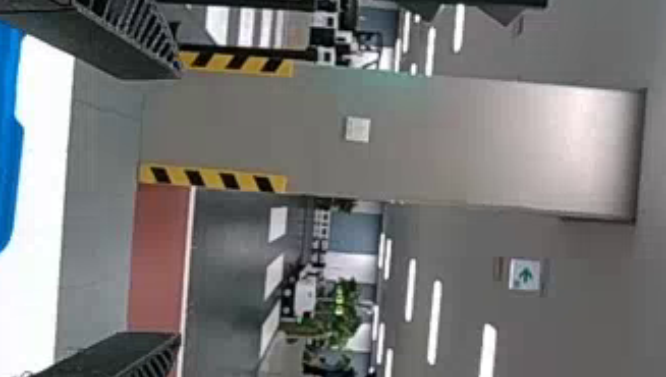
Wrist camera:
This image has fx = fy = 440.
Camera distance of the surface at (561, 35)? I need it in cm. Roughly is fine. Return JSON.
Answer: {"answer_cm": 336}
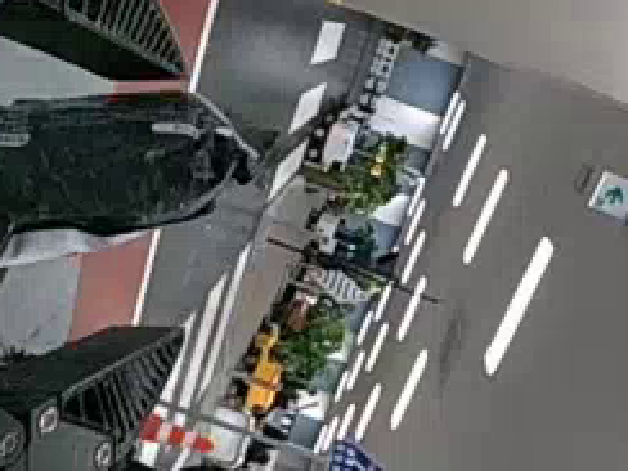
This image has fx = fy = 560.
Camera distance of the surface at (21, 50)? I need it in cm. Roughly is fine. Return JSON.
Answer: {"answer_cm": 180}
